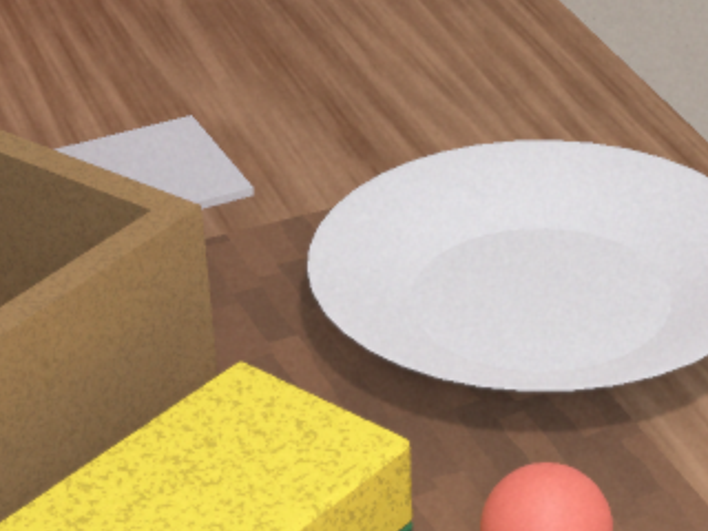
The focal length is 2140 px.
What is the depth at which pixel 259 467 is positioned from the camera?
2.103 ft

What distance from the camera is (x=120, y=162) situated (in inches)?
34.51

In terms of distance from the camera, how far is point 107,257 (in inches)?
26.63

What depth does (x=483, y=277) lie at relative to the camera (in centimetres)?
78.8

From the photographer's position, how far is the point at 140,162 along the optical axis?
876 mm

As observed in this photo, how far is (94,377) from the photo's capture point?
0.68 meters

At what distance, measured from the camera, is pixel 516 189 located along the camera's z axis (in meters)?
0.82

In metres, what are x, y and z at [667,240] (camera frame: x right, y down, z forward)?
(0.117, -0.009, 0.796)

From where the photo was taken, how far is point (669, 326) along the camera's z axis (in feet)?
2.47

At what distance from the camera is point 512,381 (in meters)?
0.71
